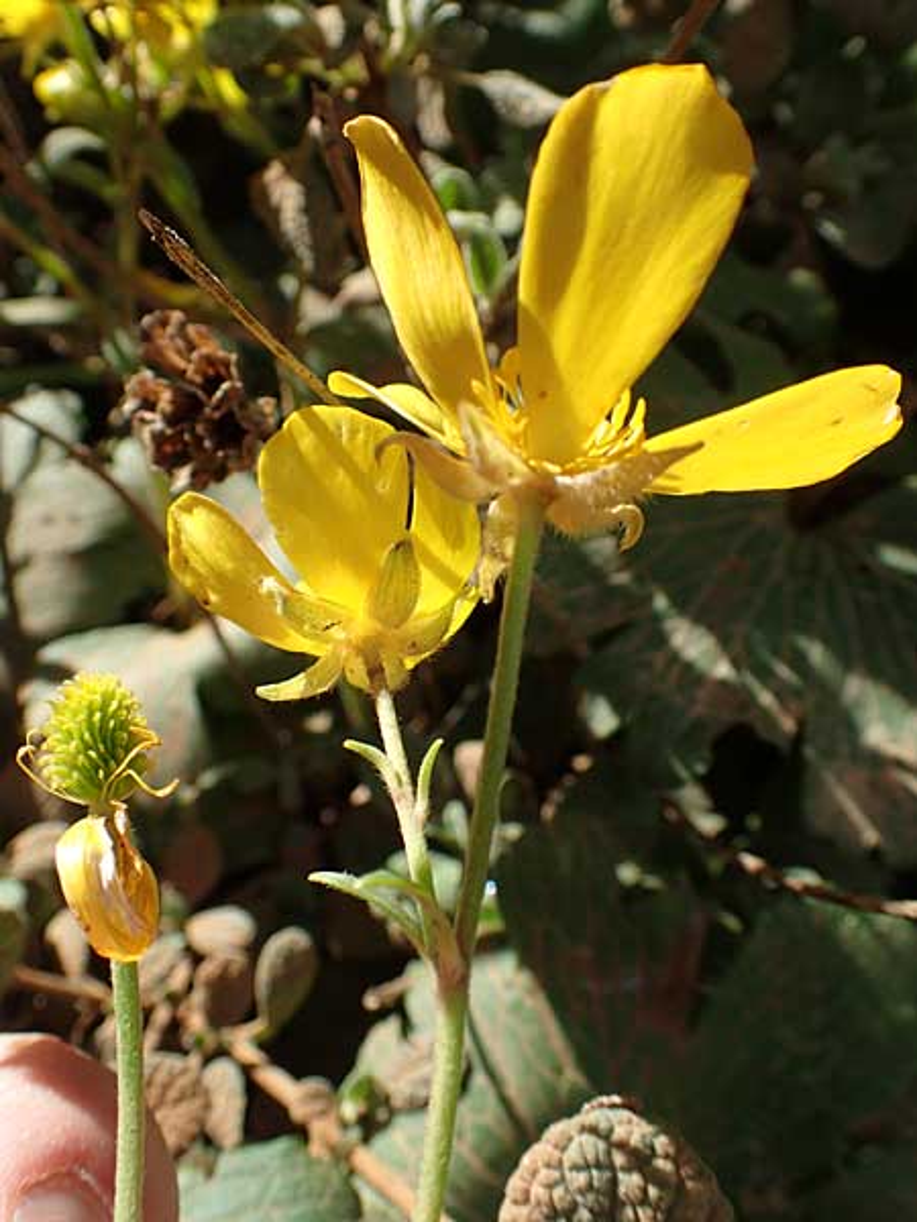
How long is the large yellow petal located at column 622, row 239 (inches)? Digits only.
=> 0.8
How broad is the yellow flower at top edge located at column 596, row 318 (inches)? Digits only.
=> 1.2
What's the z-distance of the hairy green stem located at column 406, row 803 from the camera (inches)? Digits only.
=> 4.6
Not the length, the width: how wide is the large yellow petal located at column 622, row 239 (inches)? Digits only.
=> 0.4
